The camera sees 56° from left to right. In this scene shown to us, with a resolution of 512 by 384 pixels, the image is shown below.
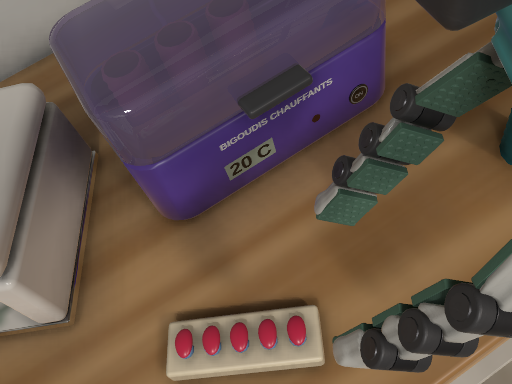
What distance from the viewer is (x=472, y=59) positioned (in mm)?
163

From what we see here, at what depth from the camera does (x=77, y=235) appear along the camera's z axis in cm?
37.7

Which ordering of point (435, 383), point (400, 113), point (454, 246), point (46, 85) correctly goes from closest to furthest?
point (400, 113) → point (435, 383) → point (454, 246) → point (46, 85)

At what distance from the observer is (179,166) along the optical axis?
0.328 metres

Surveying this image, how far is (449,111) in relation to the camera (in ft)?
0.623

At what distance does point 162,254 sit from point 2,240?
114 millimetres

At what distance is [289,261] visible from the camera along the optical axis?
34.2 cm

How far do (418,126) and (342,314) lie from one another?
15.4 centimetres

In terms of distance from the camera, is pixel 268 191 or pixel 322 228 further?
pixel 268 191

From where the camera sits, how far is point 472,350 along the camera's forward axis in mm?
166

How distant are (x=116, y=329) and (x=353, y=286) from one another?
0.169 metres

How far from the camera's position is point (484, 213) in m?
0.331

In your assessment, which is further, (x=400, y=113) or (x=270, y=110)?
(x=270, y=110)

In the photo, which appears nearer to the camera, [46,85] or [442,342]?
[442,342]

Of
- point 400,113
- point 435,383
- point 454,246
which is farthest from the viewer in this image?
point 454,246

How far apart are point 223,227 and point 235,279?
0.045 metres

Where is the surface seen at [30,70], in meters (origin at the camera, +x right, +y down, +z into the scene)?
(-0.251, -0.135, 0.537)

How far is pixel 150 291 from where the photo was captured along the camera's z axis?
1.157ft

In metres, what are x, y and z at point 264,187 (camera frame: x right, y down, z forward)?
(0.007, -0.004, 0.382)

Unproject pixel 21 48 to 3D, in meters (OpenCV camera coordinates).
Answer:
(-0.258, -0.158, 0.530)

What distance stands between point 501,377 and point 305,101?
90.1cm

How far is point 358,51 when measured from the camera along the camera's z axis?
13.57 inches

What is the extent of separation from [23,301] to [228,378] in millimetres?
140
